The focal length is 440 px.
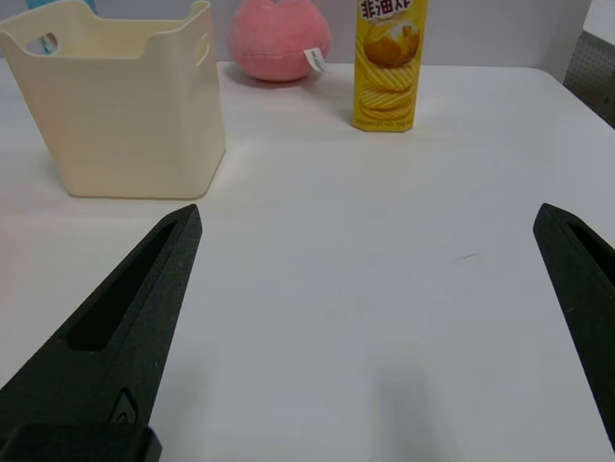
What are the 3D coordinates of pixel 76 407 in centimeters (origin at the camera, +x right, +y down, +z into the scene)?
(-3.4, 2.6, 6.4)

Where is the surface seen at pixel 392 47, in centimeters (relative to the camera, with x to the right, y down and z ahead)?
(7.4, -16.1, 38.0)

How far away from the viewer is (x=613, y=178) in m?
0.360

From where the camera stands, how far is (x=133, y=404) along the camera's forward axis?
3.15 inches

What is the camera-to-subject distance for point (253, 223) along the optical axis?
318mm

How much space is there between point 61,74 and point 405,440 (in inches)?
11.32

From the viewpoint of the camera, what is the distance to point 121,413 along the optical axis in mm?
75

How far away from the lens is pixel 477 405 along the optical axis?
199 mm

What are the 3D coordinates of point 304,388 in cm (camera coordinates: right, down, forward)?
(-0.1, 7.6, 21.0)

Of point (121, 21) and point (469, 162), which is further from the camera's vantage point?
point (469, 162)

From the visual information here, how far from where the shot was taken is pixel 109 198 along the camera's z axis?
34.6 centimetres

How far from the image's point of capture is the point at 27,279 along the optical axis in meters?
0.275

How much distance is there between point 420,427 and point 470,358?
0.049m

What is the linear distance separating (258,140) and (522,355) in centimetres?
29.9

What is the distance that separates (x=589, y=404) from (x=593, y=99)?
2.903ft

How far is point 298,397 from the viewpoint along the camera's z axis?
0.206 m

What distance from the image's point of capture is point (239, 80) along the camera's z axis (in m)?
0.559

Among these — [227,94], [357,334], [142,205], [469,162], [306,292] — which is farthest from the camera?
[227,94]

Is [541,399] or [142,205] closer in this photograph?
[541,399]

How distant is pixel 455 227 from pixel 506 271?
0.170ft

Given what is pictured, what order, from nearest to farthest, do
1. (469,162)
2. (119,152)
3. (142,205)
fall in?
(119,152) → (142,205) → (469,162)

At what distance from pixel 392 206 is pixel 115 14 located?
0.501 metres

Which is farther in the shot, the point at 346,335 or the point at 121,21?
the point at 121,21
